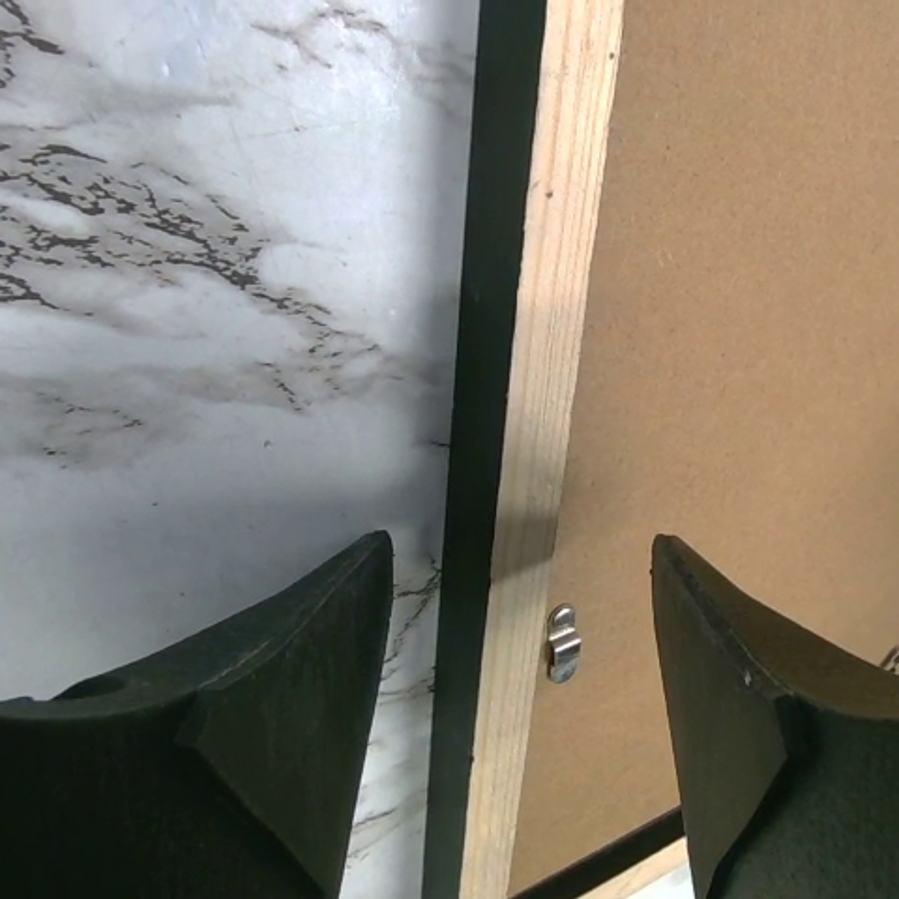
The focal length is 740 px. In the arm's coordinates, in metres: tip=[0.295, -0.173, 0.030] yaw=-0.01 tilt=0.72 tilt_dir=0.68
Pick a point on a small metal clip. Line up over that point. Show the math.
Small metal clip: pixel (560, 626)
Where the gripper would land: (514, 546)
Offset right in the image ≈ 0.017 m
Offset up in the image ≈ -0.034 m
Image right, in the arm's axes = (cos(yaw), sin(yaw)) = (cos(-0.01), sin(-0.01)) = (1.000, -0.010)
Image up, in the arm's axes = (-sin(yaw), cos(yaw)) = (0.010, 1.000)
Move = offset right · image right + offset up · image up = 0.017 · (1.000, -0.010) + (-0.034) · (0.010, 1.000) = (0.017, -0.034) m
Target = tip + move = (0.295, -0.173) + (0.017, -0.034) = (0.312, -0.207) m
Distance to move = √(0.017² + (-0.034)²) = 0.038 m
Already lined up (within 0.02 m)? 0.038 ≥ 0.02, so no
